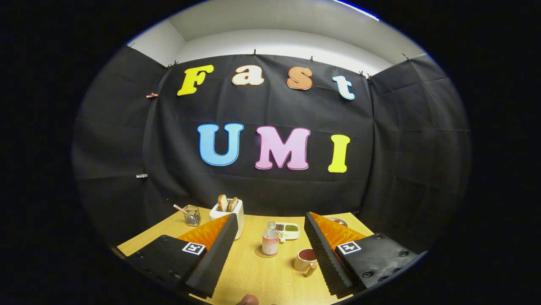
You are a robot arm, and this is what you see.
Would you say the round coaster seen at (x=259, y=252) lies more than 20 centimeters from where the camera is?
Yes.

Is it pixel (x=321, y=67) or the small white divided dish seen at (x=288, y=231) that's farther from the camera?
Pixel (x=321, y=67).

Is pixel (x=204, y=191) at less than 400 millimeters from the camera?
No.

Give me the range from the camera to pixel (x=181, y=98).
77.6 centimeters.

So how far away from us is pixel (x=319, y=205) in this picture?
91.4 centimeters.

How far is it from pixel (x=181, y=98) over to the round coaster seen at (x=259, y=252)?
120.0 centimeters.

